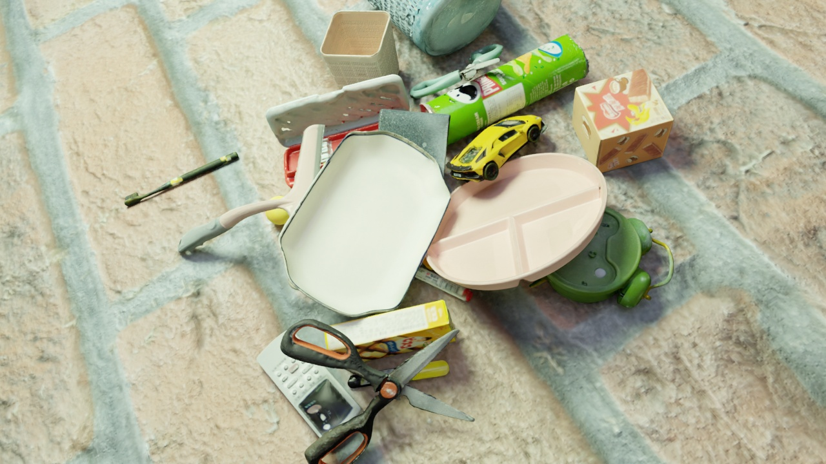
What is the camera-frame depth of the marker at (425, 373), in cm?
70.1
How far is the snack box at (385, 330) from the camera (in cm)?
68.5
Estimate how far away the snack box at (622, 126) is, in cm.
77.9
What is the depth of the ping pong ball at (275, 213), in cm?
82.7
